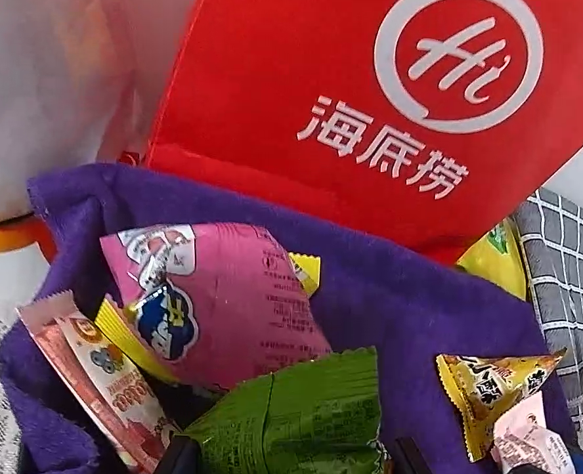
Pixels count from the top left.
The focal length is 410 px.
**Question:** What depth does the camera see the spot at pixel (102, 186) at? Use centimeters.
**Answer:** 17.0 cm

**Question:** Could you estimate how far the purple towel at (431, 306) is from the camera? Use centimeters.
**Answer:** 26.2 cm

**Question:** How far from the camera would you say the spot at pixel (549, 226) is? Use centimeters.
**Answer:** 32.9 cm

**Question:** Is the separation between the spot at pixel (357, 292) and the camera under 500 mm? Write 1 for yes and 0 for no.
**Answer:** 1

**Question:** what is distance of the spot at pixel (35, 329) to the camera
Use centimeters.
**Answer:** 10.6 cm

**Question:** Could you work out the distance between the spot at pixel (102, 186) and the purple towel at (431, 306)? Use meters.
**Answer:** 0.215 m

